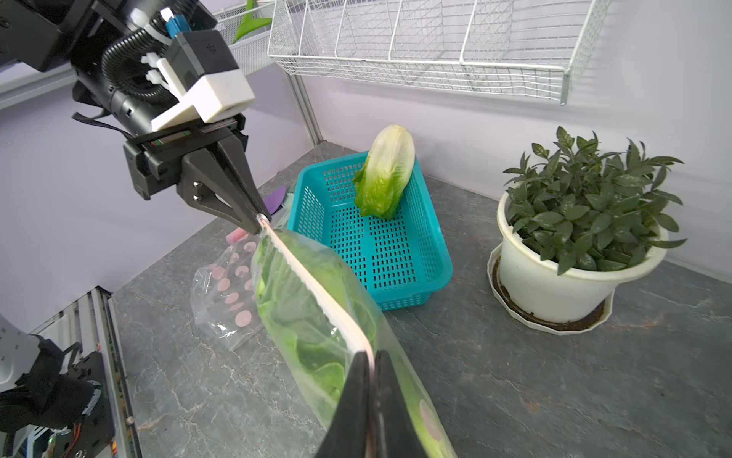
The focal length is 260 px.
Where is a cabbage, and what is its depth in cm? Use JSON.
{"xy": [382, 178], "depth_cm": 50.3}
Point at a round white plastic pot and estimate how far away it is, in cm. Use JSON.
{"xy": [560, 298], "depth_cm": 31.9}
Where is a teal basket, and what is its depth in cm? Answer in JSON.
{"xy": [395, 253], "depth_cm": 51.7}
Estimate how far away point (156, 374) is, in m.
0.460
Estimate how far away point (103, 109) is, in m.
0.221
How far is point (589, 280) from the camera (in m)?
0.266
